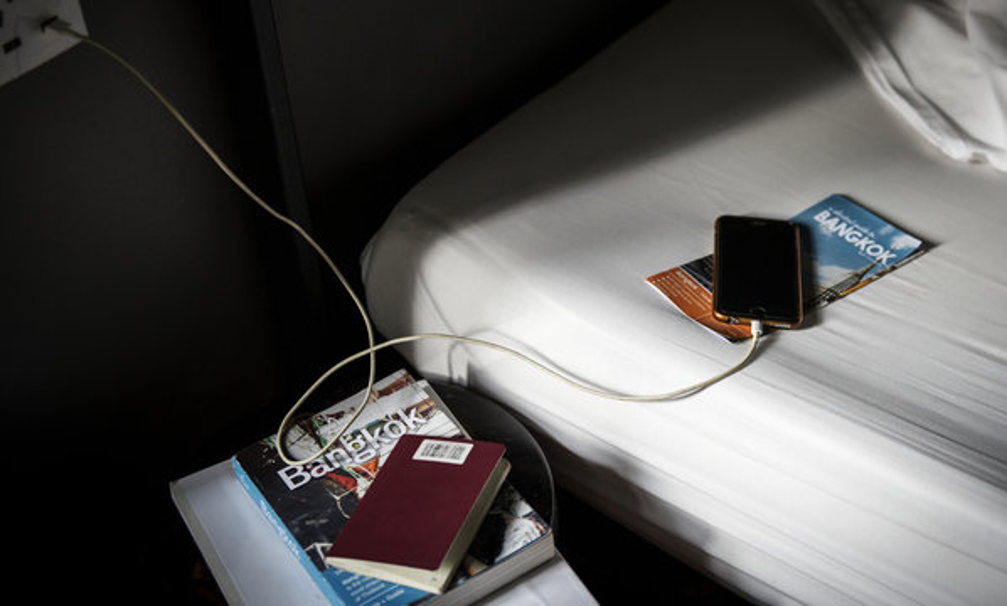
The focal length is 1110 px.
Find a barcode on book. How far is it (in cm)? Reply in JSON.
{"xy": [442, 451], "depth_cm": 83.0}
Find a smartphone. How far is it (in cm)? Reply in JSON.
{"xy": [758, 271], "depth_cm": 89.8}
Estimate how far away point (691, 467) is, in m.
0.859
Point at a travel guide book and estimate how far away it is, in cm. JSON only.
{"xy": [825, 261], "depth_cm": 92.7}
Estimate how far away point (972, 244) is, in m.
0.941
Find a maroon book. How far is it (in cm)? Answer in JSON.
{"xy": [421, 510], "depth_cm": 79.7}
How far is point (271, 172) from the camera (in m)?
0.952
